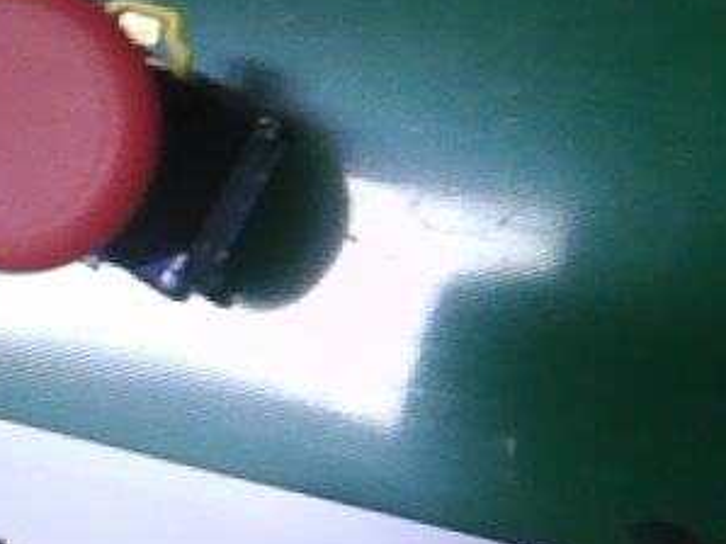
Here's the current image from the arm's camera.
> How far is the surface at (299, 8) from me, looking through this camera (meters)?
Maybe 0.22m.
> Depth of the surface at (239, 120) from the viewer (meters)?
Roughly 0.20m from the viewpoint.
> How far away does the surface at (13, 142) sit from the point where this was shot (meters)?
Close to 0.15m.
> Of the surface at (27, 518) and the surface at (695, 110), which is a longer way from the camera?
The surface at (27, 518).
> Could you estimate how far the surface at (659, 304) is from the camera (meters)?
It's roughly 0.21m from the lens.
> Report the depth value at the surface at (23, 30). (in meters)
Maybe 0.15m.
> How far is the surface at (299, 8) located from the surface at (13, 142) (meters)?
Around 0.08m, point to point.
